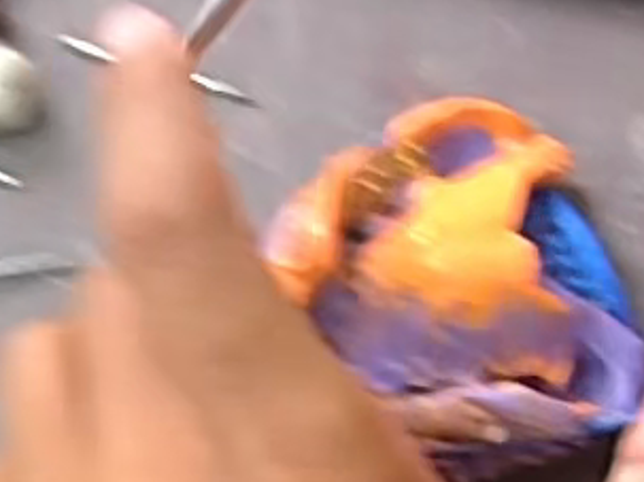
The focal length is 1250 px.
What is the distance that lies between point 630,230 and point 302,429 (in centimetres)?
11.2

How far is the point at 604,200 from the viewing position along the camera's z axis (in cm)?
25.3

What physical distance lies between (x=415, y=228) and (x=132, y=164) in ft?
0.208

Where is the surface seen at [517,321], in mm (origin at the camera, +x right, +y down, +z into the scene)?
(34, 14, 213)

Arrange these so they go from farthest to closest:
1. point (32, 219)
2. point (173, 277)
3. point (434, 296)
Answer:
point (32, 219) → point (434, 296) → point (173, 277)

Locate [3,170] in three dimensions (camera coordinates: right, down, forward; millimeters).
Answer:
(-65, -15, 268)

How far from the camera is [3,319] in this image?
25.3 centimetres

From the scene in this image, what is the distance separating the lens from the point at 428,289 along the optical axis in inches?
8.47

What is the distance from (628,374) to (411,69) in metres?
0.089

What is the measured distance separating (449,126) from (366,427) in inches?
3.78

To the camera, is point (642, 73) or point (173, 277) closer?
point (173, 277)

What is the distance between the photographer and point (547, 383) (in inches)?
8.53

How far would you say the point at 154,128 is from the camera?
17.7 centimetres

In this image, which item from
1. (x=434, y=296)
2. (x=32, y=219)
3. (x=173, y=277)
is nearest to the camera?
(x=173, y=277)

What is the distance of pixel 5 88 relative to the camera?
0.264m

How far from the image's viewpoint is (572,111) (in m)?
0.264

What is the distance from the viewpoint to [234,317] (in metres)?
0.164

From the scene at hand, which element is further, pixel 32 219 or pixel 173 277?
pixel 32 219

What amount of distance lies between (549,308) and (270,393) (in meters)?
0.069

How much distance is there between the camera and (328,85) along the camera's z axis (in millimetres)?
272

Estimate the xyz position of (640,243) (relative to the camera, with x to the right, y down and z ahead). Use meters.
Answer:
(0.064, 0.000, 0.247)

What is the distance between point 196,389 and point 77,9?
0.149 meters

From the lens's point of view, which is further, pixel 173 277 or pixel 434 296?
pixel 434 296
